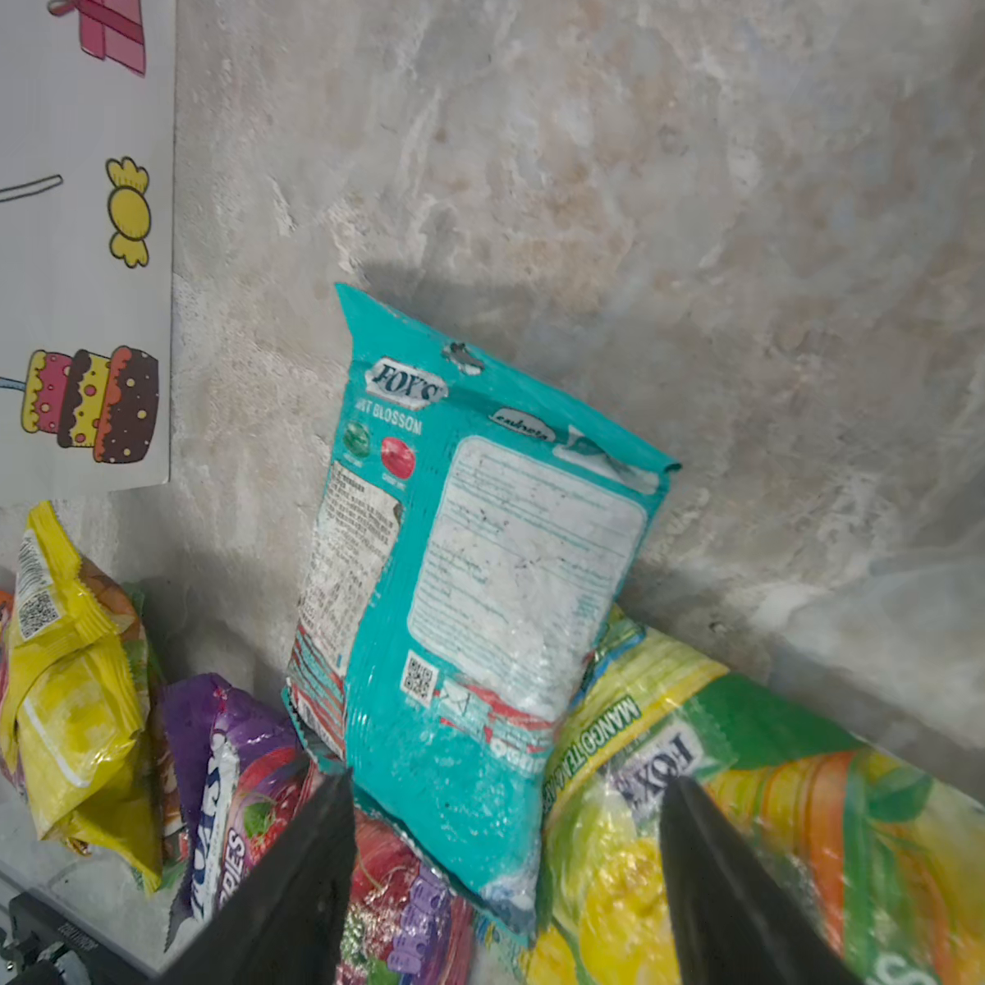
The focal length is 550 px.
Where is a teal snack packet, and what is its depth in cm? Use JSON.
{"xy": [478, 556], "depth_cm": 15.3}
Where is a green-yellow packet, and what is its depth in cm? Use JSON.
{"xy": [786, 810], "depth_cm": 12.0}
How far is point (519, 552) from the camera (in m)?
0.147
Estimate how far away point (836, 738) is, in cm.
13.0
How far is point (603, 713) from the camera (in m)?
0.144
